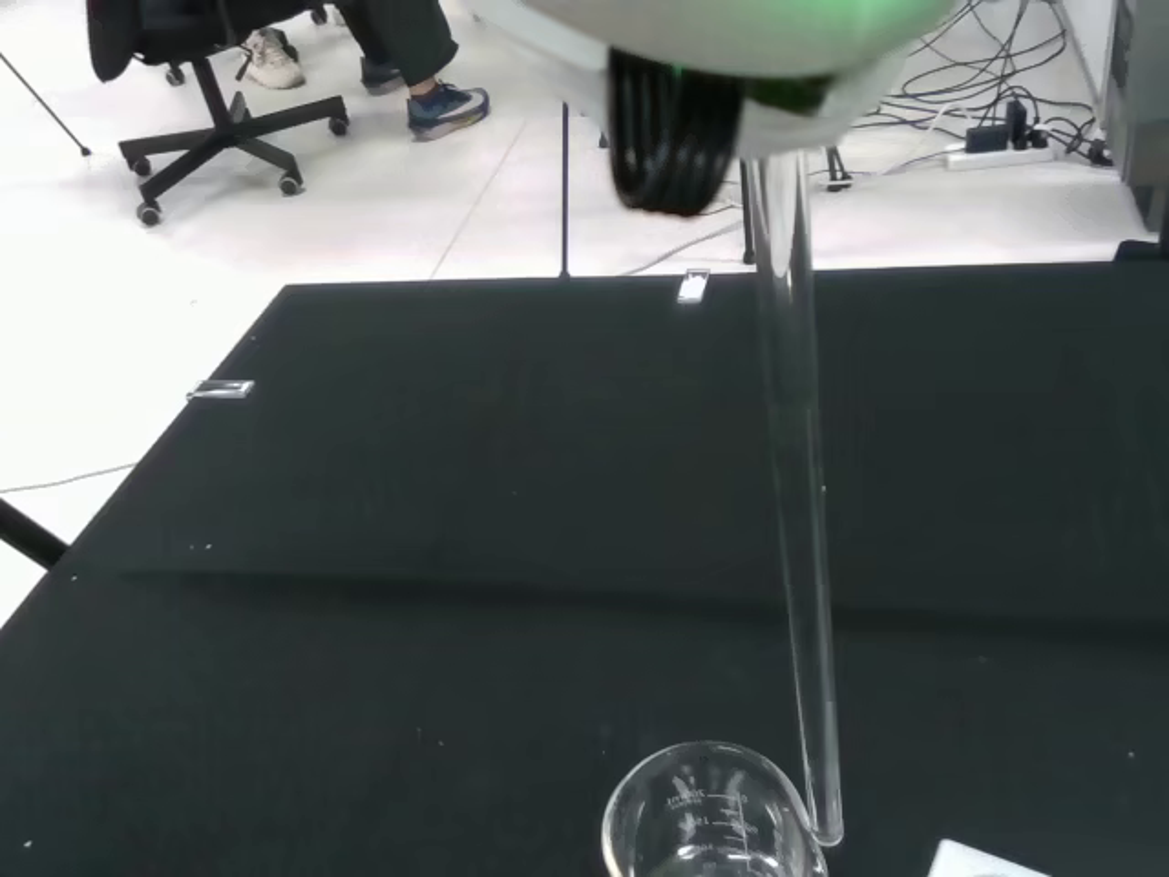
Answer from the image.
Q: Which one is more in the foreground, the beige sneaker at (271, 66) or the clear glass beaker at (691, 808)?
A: The clear glass beaker.
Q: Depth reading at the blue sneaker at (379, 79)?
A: Roughly 328.8 centimeters.
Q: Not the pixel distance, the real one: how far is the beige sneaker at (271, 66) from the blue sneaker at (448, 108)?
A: Roughly 67.6 centimeters.
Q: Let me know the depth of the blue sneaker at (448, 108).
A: Roughly 302.9 centimeters.
